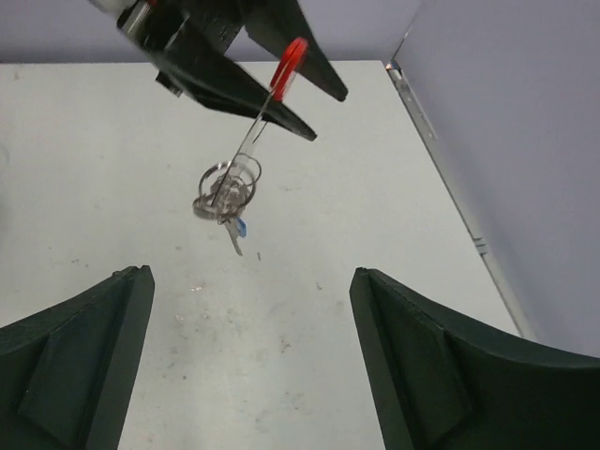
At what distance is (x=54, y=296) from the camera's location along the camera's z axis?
0.461 meters

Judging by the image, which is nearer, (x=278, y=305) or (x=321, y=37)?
(x=278, y=305)

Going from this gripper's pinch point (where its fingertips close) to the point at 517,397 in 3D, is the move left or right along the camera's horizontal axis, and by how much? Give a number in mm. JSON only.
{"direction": "right", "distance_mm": 49}

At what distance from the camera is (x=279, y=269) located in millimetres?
563

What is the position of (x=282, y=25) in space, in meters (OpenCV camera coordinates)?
(-0.009, -0.103, 0.210)

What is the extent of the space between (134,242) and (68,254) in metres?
0.082

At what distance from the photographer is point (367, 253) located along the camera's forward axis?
616 mm

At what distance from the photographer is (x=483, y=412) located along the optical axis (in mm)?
68

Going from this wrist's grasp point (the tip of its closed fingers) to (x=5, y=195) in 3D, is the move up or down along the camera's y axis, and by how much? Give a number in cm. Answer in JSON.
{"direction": "up", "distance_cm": 5.7}

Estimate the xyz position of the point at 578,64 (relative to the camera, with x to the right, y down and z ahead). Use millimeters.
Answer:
(349, -202, 543)

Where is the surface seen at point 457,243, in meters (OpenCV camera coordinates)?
(0.249, 0.029, 0.673)

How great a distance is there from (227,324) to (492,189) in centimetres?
48.4

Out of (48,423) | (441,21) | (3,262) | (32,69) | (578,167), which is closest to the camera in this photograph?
(48,423)

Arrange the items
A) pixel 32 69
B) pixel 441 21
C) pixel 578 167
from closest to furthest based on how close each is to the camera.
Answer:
pixel 578 167
pixel 32 69
pixel 441 21

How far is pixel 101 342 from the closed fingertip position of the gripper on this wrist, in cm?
6.1

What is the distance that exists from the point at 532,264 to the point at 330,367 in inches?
14.11

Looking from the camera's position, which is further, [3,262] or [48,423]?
[3,262]

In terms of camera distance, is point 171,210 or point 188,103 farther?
point 188,103

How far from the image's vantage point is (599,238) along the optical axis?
548mm

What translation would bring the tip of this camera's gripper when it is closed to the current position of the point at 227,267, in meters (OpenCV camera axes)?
(-0.081, 0.039, 0.395)

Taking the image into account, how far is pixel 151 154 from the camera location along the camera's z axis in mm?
597

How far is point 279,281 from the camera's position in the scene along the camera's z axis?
55.5 cm

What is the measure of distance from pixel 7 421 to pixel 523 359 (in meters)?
0.081

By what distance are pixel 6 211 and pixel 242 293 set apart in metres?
0.329

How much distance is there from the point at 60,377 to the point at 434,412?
76mm

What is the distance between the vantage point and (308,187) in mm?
647

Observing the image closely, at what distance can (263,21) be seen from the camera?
0.692ft
